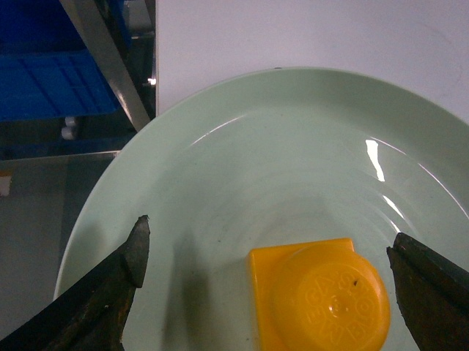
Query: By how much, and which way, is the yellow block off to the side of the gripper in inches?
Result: Right by 0.5 inches
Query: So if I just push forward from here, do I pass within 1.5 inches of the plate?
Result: Yep
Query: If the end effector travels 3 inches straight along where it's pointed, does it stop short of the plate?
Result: Nope
